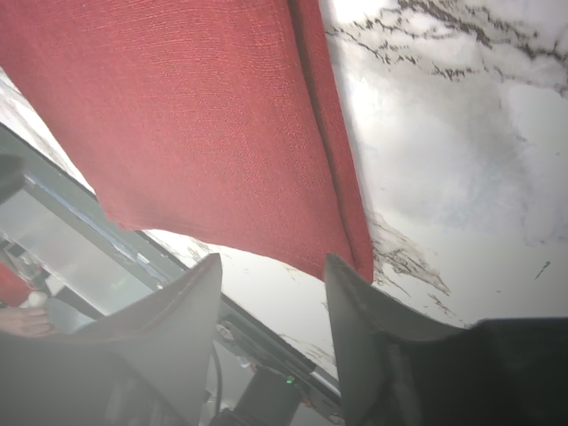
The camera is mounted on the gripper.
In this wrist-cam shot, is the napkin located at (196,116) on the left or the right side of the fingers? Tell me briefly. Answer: Easy: left.
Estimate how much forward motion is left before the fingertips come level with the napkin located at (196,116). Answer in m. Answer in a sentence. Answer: I'd say 0.079 metres.
